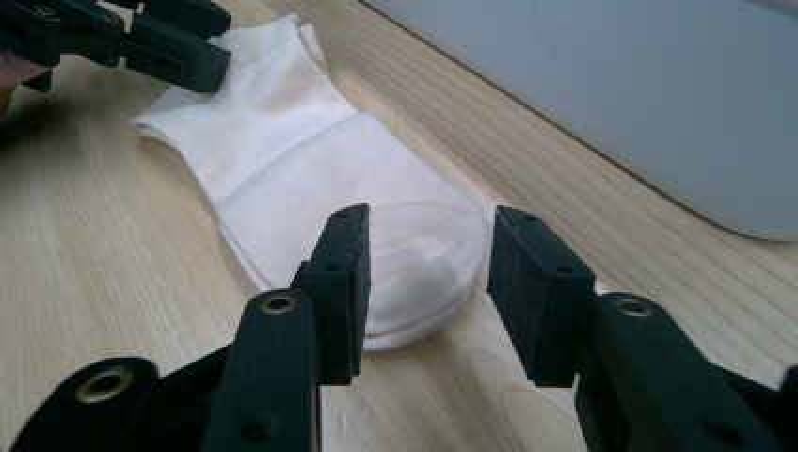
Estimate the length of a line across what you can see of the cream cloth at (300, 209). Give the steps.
Actual span ≈ 8.1 cm
Edge pixels: (242, 264), (387, 129)
Apparent span = sqrt((387 - 242)^2 + (264 - 129)^2) = 198 px
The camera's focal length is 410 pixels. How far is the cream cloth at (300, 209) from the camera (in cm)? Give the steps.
Distance = focal length * actual span / apparent span = 410 * 8.1 / 198 = 16.8 cm
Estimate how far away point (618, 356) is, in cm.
6.1
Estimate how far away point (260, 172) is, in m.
0.179
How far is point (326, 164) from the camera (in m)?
0.175
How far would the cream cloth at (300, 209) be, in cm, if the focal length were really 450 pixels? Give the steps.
Distance = focal length * actual span / apparent span = 450 * 8.1 / 198 = 18.4 cm
